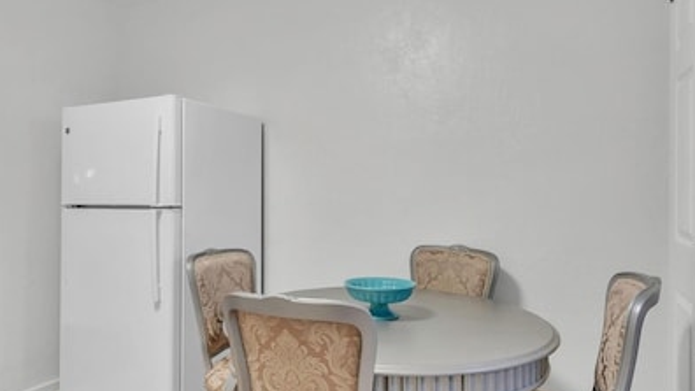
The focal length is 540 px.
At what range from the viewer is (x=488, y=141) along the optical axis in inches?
106

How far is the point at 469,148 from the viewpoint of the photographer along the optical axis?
2735mm

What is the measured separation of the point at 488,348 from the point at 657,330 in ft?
4.09

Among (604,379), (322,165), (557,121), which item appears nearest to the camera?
(604,379)

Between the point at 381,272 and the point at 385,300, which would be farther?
the point at 381,272

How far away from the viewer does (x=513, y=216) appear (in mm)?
2666

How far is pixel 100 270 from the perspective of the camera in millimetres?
2689

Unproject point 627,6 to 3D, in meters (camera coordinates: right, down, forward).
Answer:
(1.21, -0.83, 2.47)

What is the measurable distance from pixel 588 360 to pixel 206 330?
5.68 feet

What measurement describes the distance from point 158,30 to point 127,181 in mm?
1434

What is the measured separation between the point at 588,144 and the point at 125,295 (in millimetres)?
2318

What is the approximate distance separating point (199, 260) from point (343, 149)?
42.7 inches

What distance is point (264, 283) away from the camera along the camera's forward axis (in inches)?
127

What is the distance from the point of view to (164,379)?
8.33ft

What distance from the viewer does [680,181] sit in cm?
219

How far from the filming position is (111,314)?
267 cm

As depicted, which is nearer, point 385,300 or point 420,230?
point 385,300

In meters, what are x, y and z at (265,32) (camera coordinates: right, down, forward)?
(-0.50, -0.99, 3.20)

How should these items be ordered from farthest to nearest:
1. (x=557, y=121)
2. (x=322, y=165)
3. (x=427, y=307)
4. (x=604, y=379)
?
(x=322, y=165)
(x=557, y=121)
(x=427, y=307)
(x=604, y=379)

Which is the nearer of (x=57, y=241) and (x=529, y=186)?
(x=529, y=186)

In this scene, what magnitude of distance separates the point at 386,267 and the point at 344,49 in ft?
4.00

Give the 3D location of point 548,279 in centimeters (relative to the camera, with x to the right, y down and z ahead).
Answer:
(92, 39, 261)

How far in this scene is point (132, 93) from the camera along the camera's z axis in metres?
3.64
